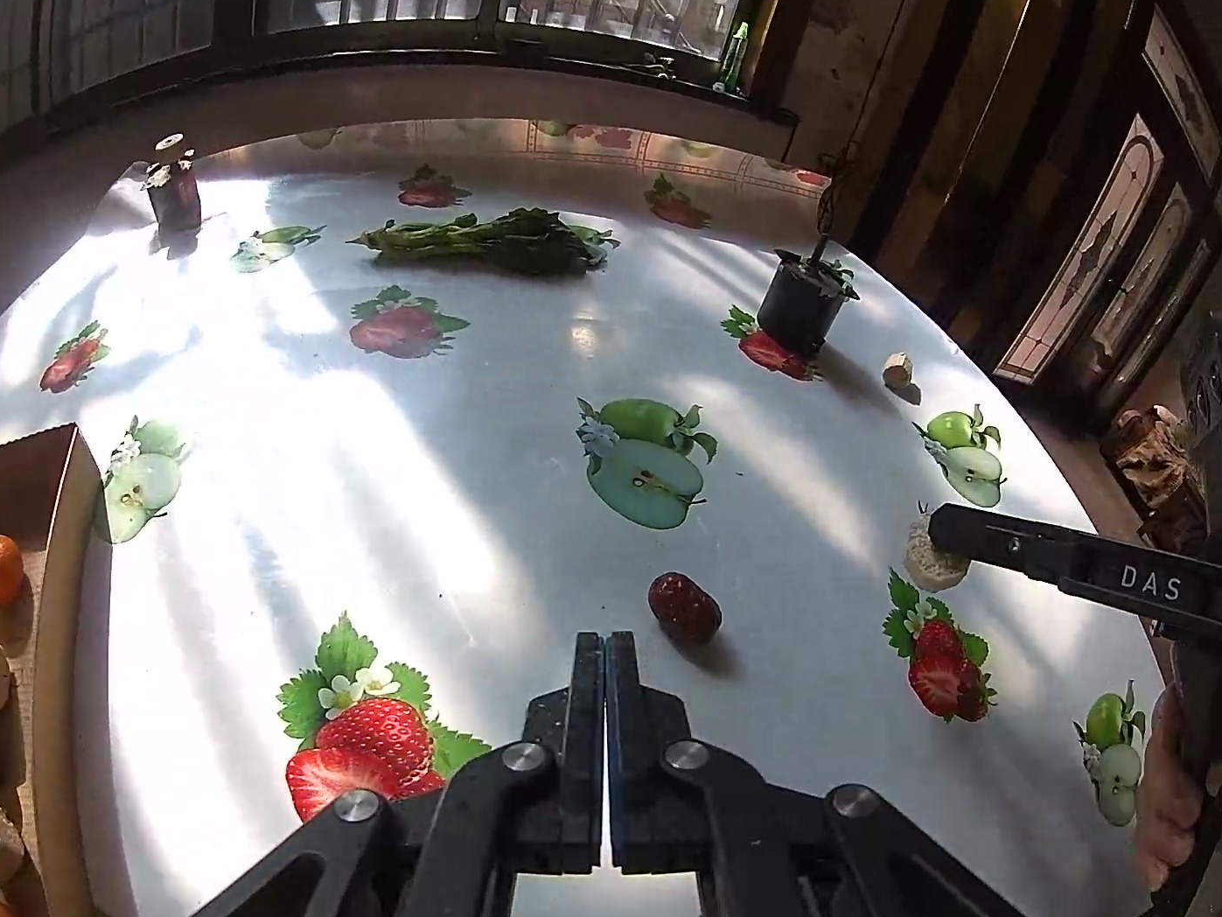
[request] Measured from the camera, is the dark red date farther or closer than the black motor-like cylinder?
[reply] Closer.
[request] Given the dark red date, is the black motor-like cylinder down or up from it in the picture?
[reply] Up.
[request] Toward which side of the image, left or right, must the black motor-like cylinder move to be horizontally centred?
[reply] Left.
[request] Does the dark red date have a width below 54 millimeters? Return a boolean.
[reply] True
